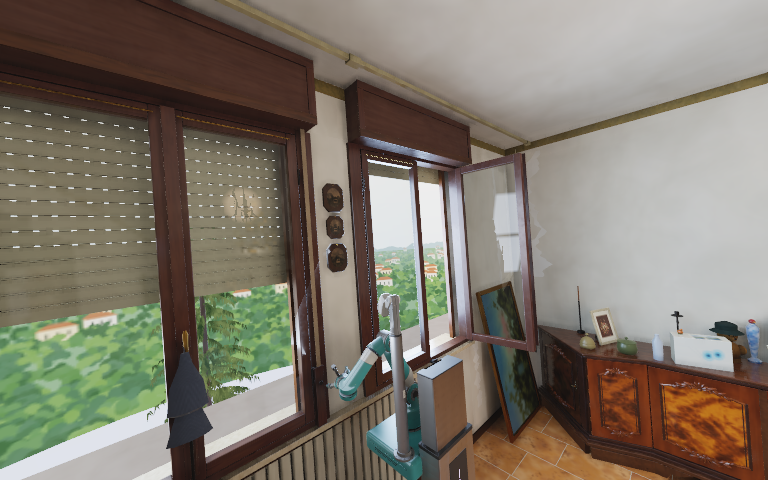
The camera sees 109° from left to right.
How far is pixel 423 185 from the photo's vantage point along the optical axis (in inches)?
1248.73

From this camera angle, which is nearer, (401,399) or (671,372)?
(401,399)

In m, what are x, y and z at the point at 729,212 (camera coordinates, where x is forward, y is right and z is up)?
(1.934, 2.428, 0.193)

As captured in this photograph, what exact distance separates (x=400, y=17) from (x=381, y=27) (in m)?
0.092

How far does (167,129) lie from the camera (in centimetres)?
103.8

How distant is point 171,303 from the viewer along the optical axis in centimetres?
102.8

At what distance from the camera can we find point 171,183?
1038 mm

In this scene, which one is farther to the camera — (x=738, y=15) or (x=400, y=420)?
(x=738, y=15)

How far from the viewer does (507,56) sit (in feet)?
4.740

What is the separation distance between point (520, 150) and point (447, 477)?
291.4 cm

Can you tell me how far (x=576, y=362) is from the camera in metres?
2.264

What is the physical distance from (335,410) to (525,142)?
2.874 meters

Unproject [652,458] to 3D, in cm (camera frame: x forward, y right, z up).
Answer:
(196.6, 191.8, -156.1)

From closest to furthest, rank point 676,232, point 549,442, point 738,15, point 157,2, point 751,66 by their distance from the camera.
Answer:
point 157,2 < point 738,15 < point 751,66 < point 676,232 < point 549,442

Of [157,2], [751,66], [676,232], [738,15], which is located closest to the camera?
[157,2]

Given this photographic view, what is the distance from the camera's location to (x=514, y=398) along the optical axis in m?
2.510

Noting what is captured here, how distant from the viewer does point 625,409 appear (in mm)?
2050

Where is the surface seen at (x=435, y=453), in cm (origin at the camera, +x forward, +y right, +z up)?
(109.5, 20.5, -85.0)

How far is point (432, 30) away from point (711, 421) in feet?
9.457

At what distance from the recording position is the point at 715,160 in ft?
6.460

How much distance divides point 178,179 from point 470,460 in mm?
1694

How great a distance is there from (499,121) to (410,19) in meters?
1.411

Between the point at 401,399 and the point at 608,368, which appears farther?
the point at 608,368
